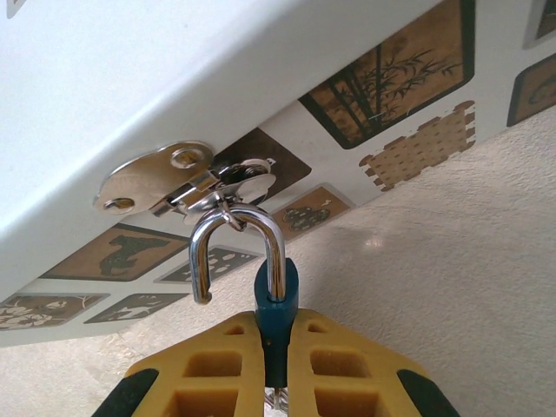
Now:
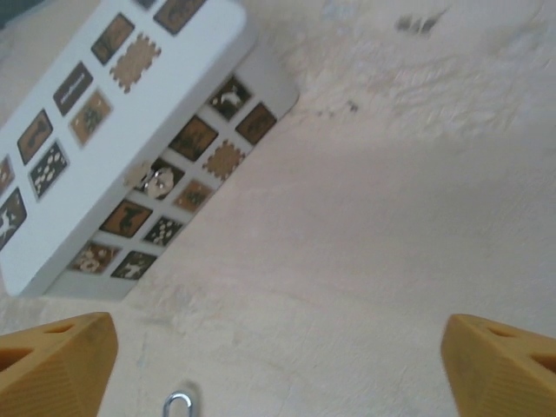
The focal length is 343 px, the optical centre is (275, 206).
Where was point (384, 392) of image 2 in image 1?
out of view
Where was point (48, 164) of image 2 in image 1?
out of view
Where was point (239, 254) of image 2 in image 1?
hidden
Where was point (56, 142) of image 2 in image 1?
out of view
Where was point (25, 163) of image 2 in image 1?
out of view
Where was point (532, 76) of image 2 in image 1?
out of view
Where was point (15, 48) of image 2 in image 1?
out of view
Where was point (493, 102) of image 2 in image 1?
out of view
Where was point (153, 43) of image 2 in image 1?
out of view
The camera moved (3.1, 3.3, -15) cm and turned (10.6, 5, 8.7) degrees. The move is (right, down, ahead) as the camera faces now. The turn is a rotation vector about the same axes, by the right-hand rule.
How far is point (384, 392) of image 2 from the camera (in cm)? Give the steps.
Same point in image 1: out of view, so can't triangulate
Depth ~ 18.4 cm
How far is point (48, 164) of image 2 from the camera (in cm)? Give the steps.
Same point in image 1: out of view, so can't triangulate
Depth ~ 25.4 cm
